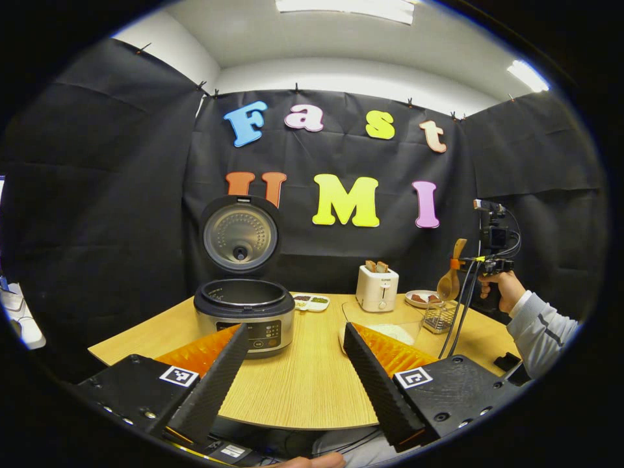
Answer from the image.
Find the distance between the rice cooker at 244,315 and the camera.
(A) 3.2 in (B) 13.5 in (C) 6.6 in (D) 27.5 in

B

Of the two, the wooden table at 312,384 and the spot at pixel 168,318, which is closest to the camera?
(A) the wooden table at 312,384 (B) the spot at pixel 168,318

A

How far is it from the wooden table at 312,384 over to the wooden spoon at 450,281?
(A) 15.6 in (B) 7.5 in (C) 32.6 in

A

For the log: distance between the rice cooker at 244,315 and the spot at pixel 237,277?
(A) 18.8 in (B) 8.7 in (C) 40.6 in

B

